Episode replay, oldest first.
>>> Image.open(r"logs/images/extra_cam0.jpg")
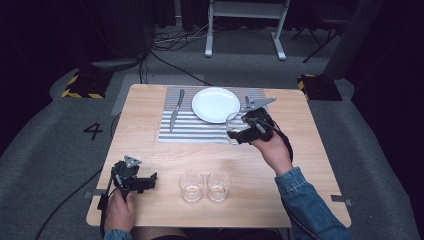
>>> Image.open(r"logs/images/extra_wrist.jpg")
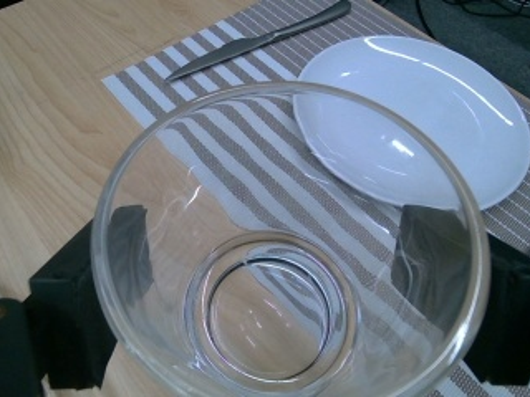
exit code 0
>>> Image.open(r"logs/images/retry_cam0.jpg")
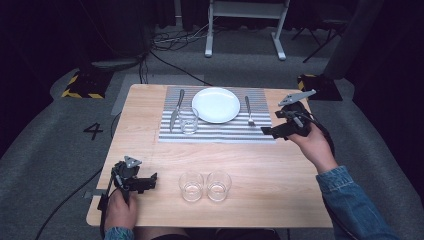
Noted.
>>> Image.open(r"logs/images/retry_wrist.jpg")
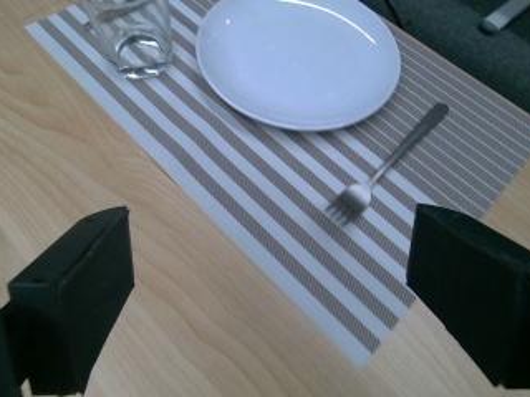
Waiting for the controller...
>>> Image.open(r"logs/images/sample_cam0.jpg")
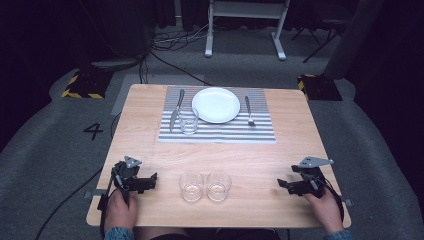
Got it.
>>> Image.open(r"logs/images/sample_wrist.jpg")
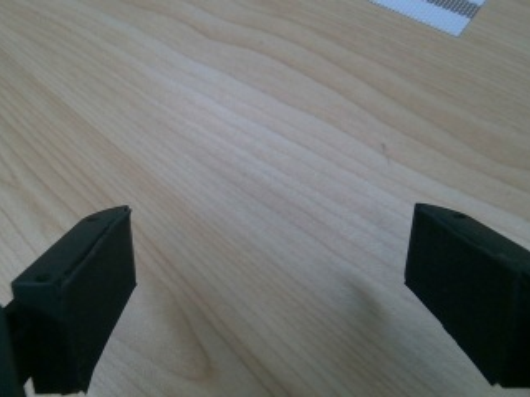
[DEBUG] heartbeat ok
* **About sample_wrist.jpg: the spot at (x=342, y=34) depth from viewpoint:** 0.173 m.
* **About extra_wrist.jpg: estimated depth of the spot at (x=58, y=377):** 0.067 m.
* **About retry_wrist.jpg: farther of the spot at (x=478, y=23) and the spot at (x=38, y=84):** The spot at (x=478, y=23).
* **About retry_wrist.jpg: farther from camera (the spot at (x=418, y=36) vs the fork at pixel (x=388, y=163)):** The spot at (x=418, y=36).
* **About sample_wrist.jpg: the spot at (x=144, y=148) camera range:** 0.143 m.
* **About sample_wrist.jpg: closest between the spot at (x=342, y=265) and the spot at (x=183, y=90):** The spot at (x=342, y=265).
